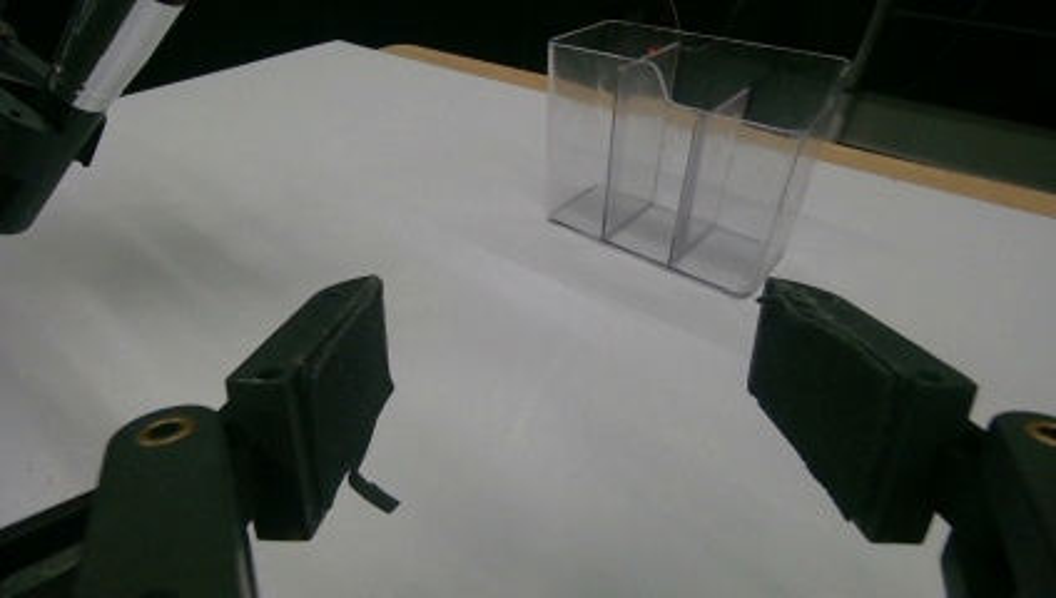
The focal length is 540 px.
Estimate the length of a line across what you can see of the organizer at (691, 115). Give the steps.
Actual size ≈ 11.7 cm
Edges: (662, 264), (702, 35)
Size in the image = √((702 - 662)² + (264 - 35)²) = 232 px
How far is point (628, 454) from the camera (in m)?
0.200
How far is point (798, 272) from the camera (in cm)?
28.5
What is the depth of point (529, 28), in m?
1.519
